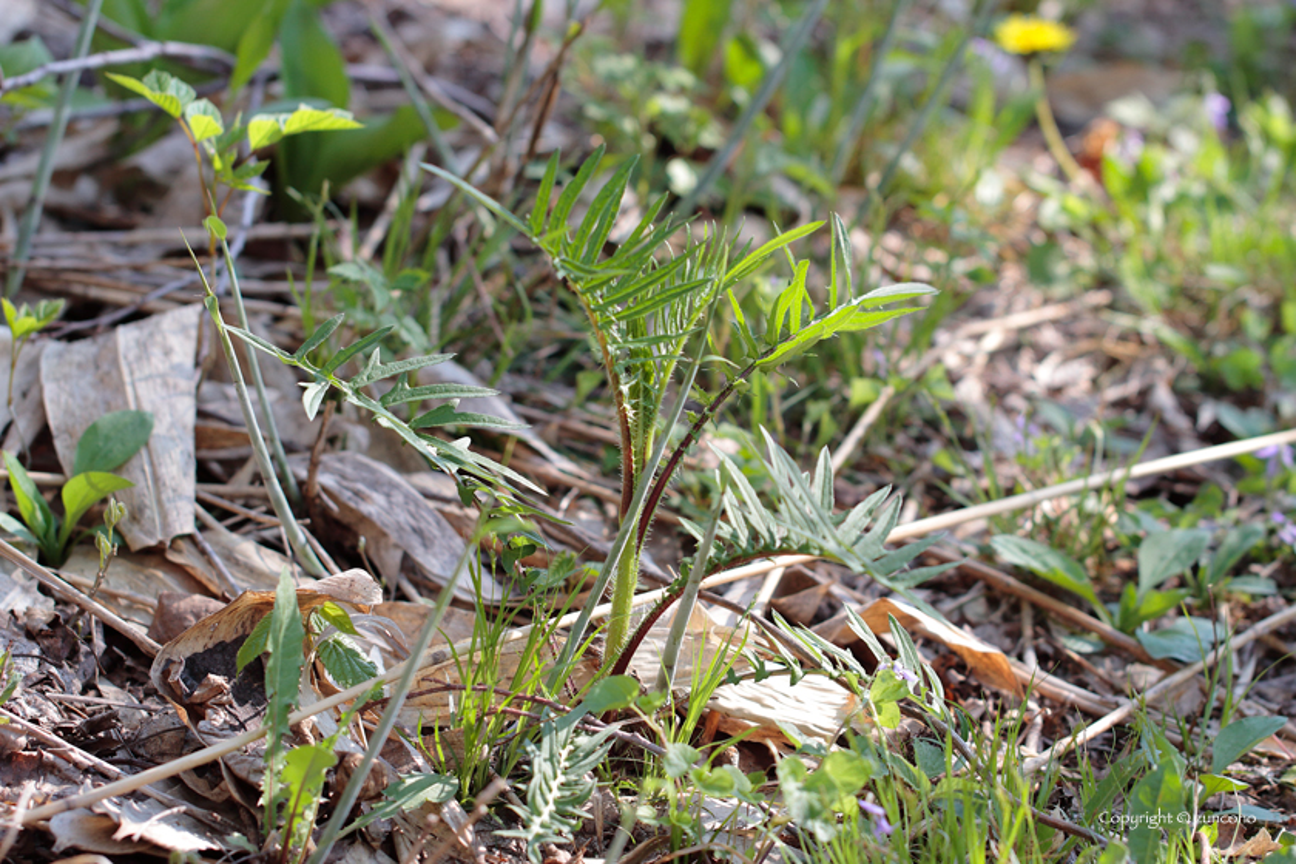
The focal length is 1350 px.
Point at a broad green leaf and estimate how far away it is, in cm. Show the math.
Pixel: (283, 658)
Edge pixels: (276, 747), (287, 568)
Span in pixels = sqrt((287 - 276)**2 + (747 - 568)**2) = 179 px
Physical span ~ 6.4 cm
Distance = focal length * physical span / span in pixels = 1350 * 6.4 / 179 = 48.3 cm
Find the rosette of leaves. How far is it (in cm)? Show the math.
Pixel: (675, 329)
Edge pixels: (624, 644), (633, 162)
Span in pixels = sqrt((633 - 624)**2 + (644 - 162)**2) = 482 px
Physical span ~ 17.4 cm
Distance = focal length * physical span / span in pixels = 1350 * 17.4 / 482 = 48.7 cm
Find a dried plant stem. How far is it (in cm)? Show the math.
Pixel: (261, 442)
Edge pixels: (190, 250), (310, 574)
Span in pixels = sqrt((310 - 190)**2 + (574 - 250)**2) = 346 px
Physical span ~ 14.2 cm
Distance = focal length * physical span / span in pixels = 1350 * 14.2 / 346 = 55.4 cm
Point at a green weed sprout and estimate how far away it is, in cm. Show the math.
Pixel: (227, 138)
Edge pixels: (107, 73), (357, 128)
Span in pixels = sqrt((357 - 107)**2 + (128 - 73)**2) = 256 px
Physical span ~ 10.7 cm
Distance = focal length * physical span / span in pixels = 1350 * 10.7 / 256 = 56.4 cm
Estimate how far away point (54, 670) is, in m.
0.553
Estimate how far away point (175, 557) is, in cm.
62.4
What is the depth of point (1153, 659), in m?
0.681
